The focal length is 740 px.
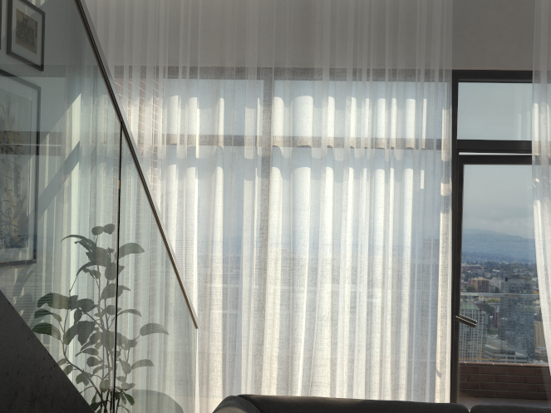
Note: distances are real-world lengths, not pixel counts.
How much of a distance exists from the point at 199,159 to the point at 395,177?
3.94 feet

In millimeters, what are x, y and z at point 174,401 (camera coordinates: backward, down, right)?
(-2755, 731, -376)

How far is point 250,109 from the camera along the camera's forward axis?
454 cm

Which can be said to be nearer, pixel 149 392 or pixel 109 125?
pixel 109 125

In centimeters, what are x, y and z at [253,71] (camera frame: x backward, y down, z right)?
(-455, -83, -13)

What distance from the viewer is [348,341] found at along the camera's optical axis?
448 centimetres

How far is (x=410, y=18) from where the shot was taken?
4.59m

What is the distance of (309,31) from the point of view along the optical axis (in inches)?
185

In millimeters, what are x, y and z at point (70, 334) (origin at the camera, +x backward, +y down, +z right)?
(-1743, 301, -481)

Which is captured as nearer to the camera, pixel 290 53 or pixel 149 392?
pixel 149 392

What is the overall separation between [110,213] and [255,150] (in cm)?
271

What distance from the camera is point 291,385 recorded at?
4.57 meters

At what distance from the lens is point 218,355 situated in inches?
184

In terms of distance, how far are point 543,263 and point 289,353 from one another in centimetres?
162

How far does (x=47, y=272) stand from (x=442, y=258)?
125 inches

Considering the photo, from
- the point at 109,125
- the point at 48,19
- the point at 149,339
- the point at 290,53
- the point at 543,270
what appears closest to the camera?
the point at 48,19

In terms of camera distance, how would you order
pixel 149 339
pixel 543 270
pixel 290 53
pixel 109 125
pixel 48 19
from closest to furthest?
pixel 48 19 → pixel 109 125 → pixel 149 339 → pixel 543 270 → pixel 290 53

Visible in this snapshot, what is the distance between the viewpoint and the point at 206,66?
456 cm

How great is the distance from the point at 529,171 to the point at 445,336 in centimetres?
126

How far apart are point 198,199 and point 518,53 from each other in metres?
2.19

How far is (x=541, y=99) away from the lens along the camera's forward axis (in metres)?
4.35

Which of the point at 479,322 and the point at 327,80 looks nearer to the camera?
the point at 327,80

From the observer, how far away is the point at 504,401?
476 centimetres
